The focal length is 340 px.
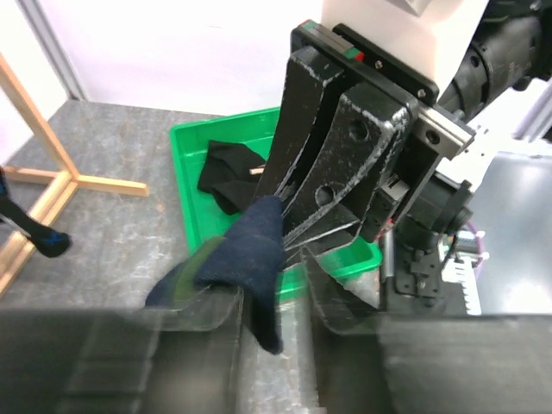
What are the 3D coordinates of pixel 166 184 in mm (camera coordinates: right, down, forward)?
(-207, -44, 612)

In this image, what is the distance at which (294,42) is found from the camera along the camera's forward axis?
5.41 inches

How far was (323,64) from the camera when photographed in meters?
0.12

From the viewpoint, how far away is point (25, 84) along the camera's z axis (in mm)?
688

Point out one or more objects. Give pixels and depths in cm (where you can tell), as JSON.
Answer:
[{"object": "green bin", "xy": [185, 172]}, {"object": "black sock", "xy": [228, 172], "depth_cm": 59.6}]

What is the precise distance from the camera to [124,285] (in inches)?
19.23

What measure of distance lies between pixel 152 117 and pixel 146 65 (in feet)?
0.36

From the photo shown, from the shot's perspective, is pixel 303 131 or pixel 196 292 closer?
pixel 196 292

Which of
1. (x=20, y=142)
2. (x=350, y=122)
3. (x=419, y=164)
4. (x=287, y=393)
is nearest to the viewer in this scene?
(x=350, y=122)

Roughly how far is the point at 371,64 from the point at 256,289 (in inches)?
3.69

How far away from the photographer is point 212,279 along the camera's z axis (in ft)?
0.33

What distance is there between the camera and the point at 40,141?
0.52 m

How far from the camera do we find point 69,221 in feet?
1.83

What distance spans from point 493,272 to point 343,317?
54.7 cm

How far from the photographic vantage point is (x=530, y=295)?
0.49m

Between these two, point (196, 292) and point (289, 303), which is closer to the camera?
point (196, 292)

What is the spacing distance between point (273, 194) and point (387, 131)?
6.6 centimetres

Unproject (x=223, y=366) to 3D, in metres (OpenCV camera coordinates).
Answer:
(-0.013, 0.035, 0.075)
